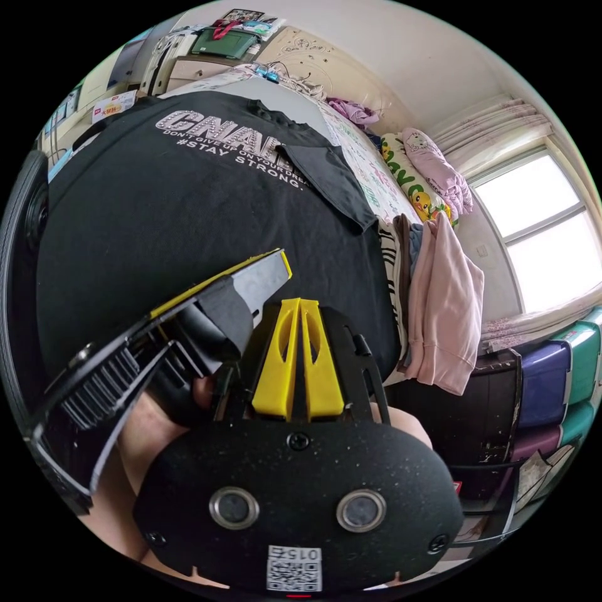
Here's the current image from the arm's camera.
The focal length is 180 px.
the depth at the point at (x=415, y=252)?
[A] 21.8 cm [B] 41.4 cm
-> B
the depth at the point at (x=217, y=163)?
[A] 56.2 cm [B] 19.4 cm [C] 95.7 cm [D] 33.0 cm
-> B
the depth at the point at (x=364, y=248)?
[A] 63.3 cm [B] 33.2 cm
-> B
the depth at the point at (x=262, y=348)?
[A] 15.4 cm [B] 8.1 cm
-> B
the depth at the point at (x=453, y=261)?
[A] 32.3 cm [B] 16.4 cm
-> A
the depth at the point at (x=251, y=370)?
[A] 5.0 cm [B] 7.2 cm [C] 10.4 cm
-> B
